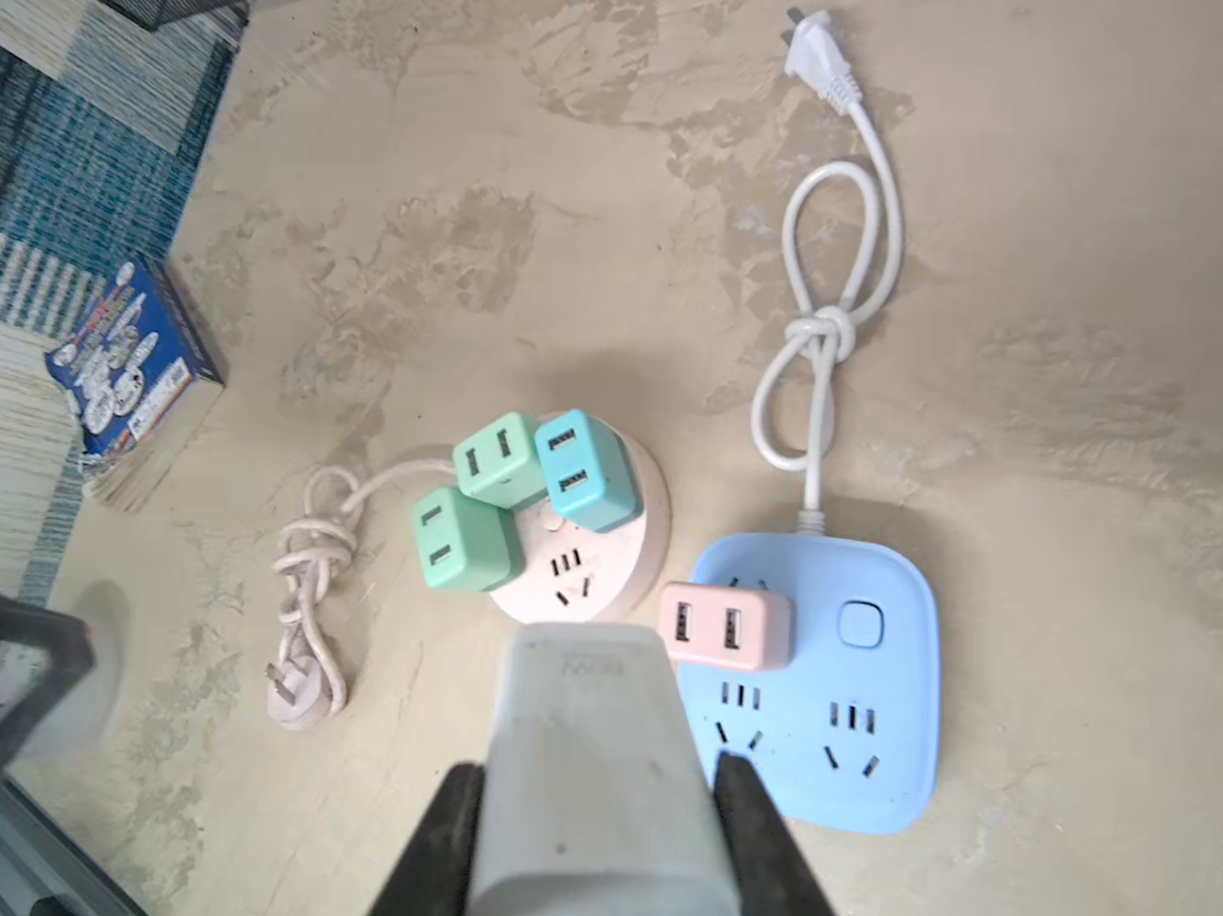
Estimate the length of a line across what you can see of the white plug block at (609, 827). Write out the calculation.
Physical size ≈ 2.7 cm
Endpoints: (477, 827), (719, 827)
Size in the image = 719 − 477 = 242 px
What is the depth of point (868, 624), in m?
0.252
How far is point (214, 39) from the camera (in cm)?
73.0
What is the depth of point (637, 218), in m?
0.387
